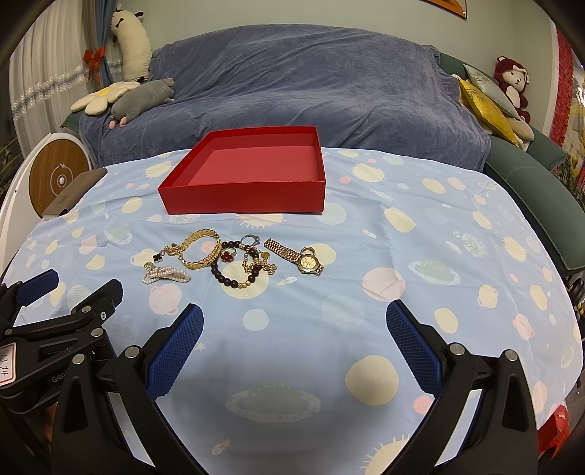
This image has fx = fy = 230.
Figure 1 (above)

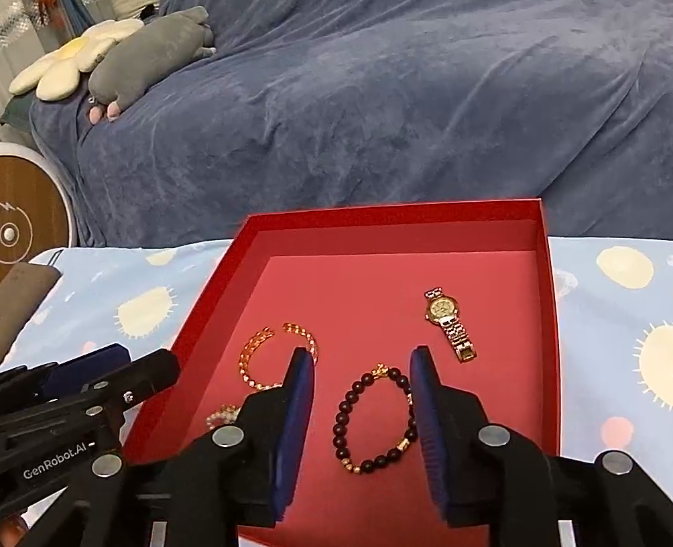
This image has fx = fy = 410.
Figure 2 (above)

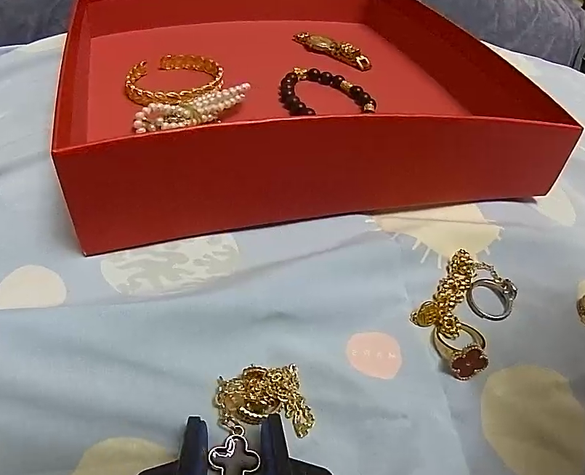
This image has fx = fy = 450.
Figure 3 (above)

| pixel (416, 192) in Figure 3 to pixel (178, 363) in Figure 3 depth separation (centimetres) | 6.2 |
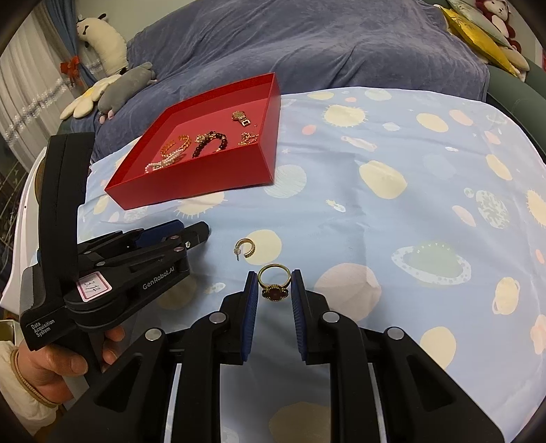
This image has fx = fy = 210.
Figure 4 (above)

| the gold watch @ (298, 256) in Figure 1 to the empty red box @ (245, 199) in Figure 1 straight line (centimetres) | 10.6 |
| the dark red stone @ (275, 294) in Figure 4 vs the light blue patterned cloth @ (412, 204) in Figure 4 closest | dark red stone |
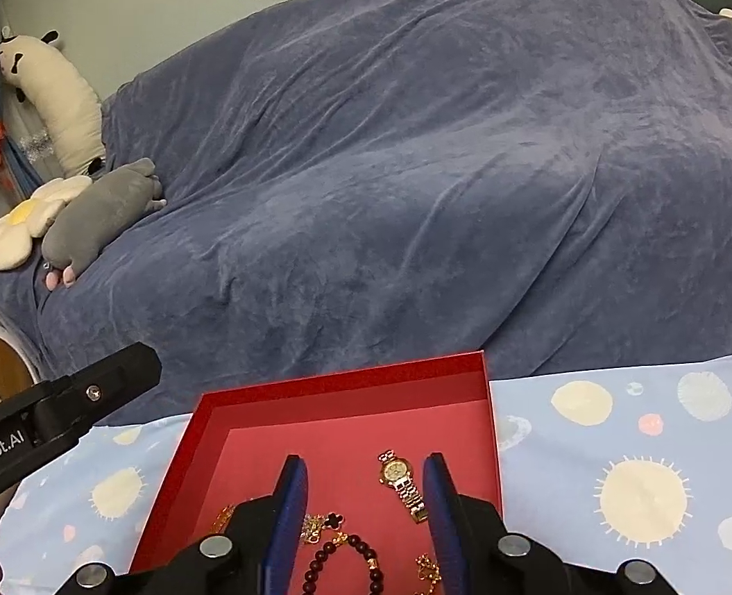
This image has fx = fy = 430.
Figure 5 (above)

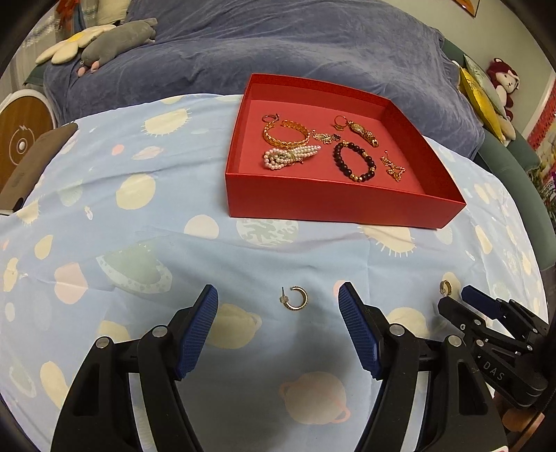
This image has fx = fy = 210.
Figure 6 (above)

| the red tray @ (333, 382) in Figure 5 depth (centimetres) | 31.6 |
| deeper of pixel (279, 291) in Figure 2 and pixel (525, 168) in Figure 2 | pixel (525, 168) in Figure 2 |
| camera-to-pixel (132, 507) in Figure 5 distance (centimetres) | 31.4 |
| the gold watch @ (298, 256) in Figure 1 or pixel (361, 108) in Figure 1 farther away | pixel (361, 108) in Figure 1 |
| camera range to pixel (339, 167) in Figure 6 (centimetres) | 23.0 |
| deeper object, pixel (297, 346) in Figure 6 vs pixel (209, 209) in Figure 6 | pixel (209, 209) in Figure 6 |
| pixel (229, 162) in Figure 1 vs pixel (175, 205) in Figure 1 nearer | pixel (175, 205) in Figure 1 |
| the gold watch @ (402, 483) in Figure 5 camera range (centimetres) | 26.6 |
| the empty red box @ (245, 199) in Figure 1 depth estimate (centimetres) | 29.0 |
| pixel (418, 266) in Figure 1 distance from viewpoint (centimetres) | 23.8 |
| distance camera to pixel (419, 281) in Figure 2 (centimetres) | 30.5 |
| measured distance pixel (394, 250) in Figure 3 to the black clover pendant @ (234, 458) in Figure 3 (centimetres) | 10.2 |
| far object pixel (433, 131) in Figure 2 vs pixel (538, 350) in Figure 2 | pixel (433, 131) in Figure 2 |
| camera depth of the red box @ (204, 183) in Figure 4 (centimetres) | 22.0 |
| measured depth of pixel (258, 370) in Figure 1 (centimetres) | 16.3 |
